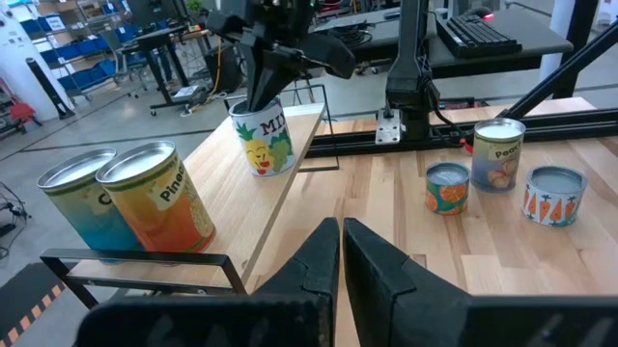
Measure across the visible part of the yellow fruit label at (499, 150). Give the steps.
True span ≈ 4.5 cm
Edge pixels: (488, 152), (520, 149)
Span in pixels = √((520 - 488)² + (152 - 149)²) = 32 px
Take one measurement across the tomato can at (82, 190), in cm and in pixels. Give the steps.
True span ≈ 9.5 cm
Edge pixels: (73, 157), (98, 249)
Span in pixels = √((98 - 73)² + (249 - 157)²) = 95 px
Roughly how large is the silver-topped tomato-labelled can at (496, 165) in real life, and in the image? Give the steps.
True span ≈ 11.6 cm
Edge pixels: (494, 191), (500, 118)
Span in pixels = √((500 - 494)² + (191 - 118)²) = 73 px
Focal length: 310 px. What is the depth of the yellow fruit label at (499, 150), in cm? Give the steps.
Distance = focal length × true span / span in pixels = 310 × 4.5 / 32 = 43.6 cm
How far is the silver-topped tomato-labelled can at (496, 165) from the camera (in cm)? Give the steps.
Distance = focal length × true span / span in pixels = 310 × 11.6 / 73 = 49.3 cm
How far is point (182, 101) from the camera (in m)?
3.717
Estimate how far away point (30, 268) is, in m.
1.910
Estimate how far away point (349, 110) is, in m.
3.020
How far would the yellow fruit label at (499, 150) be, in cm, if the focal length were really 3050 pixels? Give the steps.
Distance = focal length × true span / span in pixels = 3050 × 4.5 / 32 = 428.9 cm
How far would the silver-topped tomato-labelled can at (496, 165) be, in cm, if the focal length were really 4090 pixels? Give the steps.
Distance = focal length × true span / span in pixels = 4090 × 11.6 / 73 = 649.9 cm
